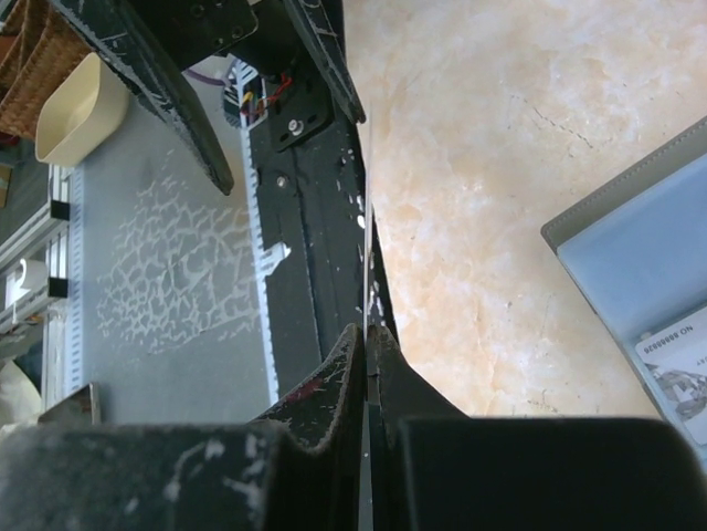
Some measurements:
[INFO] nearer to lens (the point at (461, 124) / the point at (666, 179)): the point at (666, 179)
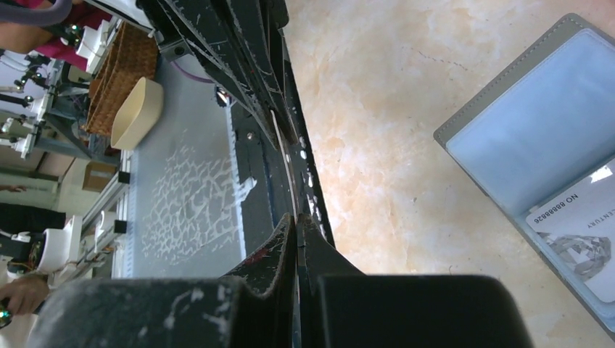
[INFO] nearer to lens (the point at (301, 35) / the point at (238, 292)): the point at (238, 292)
